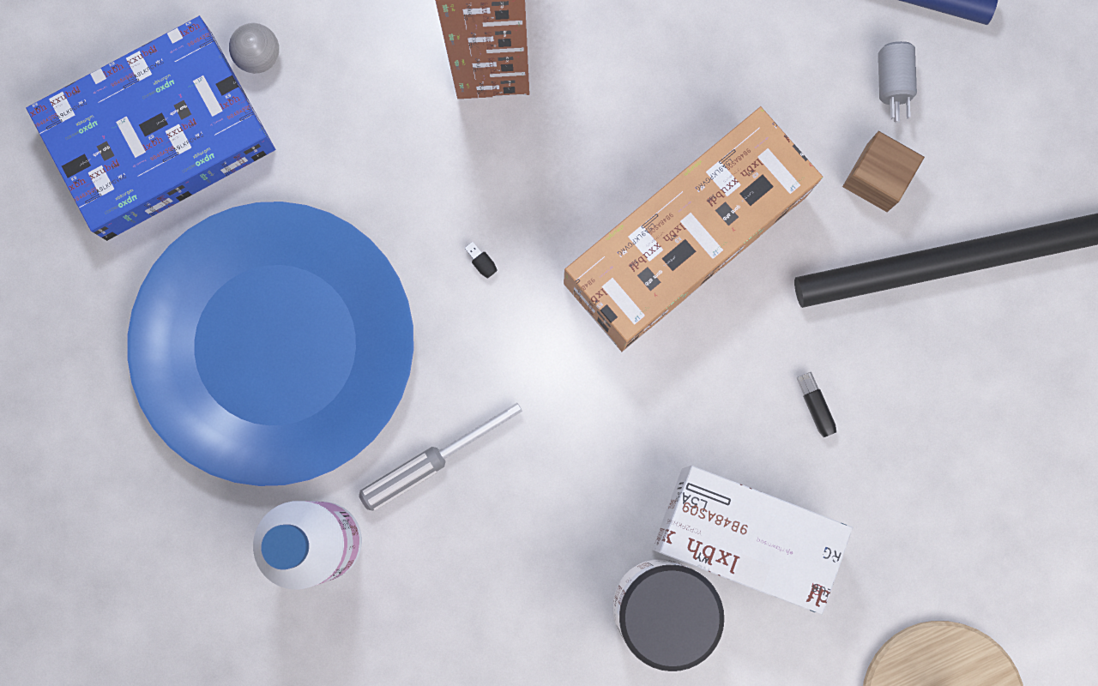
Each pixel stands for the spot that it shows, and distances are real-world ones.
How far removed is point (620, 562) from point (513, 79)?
38.8 centimetres

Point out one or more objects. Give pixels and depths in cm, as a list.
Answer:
- can (668,615): 95.8 cm
- block (883,171): 106.6 cm

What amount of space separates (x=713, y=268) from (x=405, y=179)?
0.26 m

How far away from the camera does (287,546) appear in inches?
36.05

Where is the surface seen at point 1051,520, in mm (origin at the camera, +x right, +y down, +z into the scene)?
(394, 139, 1075)

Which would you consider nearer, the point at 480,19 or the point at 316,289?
the point at 480,19

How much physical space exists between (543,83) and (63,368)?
448mm

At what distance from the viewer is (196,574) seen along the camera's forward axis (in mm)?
1070

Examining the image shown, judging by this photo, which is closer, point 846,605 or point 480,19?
point 480,19

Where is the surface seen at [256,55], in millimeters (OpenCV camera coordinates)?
(-231, -228, 1084)

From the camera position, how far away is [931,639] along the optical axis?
1051mm

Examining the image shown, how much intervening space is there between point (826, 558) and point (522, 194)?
0.37 metres

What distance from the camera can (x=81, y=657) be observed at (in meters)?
1.06

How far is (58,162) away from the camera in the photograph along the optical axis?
1068 mm

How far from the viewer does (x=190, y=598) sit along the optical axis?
1.07 metres

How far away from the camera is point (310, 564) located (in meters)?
0.94

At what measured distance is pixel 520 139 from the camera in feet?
3.65
